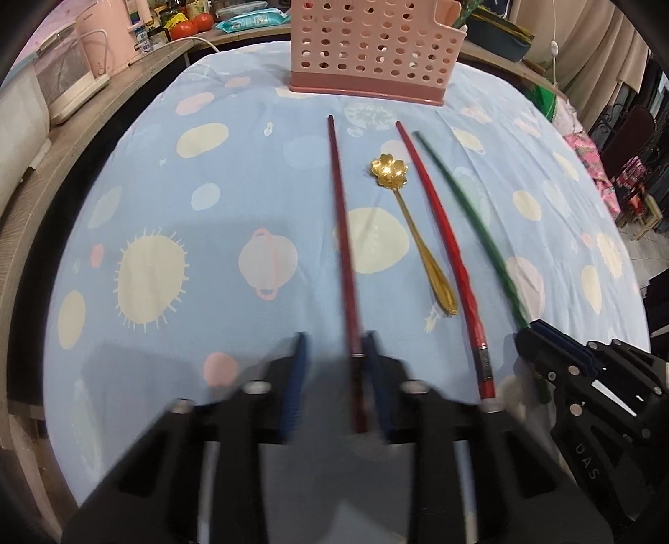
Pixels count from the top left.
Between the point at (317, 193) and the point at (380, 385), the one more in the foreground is the point at (380, 385).
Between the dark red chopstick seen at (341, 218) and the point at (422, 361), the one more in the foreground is the point at (422, 361).
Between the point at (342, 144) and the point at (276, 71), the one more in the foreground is the point at (342, 144).
